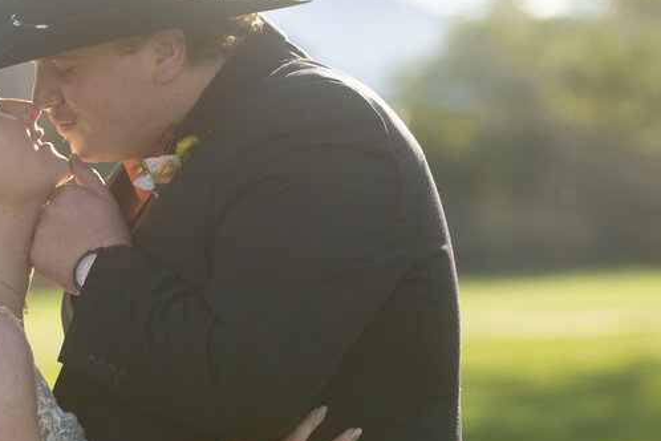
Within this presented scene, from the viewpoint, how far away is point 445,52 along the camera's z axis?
6779cm

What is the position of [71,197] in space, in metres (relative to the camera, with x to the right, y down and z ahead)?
(-0.47, -0.04, 2.74)

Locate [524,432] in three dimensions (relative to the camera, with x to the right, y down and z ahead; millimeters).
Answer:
(2635, 2868, 20417)

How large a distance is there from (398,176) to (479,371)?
2544 cm

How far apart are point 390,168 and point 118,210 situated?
0.54m

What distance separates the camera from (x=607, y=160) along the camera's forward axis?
5336 centimetres

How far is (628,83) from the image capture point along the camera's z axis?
28888mm

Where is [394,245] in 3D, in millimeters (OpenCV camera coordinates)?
(106, 41, 2495)

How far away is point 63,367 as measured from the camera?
2.76 meters

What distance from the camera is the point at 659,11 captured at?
94.8 ft

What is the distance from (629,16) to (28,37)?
2757 centimetres

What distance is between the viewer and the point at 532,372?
27340 mm

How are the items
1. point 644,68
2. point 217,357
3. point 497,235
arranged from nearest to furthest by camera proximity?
point 217,357 < point 644,68 < point 497,235

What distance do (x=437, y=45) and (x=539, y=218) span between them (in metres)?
16.4

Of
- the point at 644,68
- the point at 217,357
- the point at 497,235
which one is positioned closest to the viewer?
the point at 217,357

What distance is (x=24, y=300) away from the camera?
2.96 meters

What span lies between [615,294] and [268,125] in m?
41.6

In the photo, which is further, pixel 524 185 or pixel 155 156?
pixel 524 185

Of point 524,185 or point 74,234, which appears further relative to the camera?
point 524,185

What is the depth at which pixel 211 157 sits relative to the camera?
2606 mm

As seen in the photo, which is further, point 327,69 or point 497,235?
point 497,235

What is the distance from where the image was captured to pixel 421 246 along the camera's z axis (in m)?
2.56

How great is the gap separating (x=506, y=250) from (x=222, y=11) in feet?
172
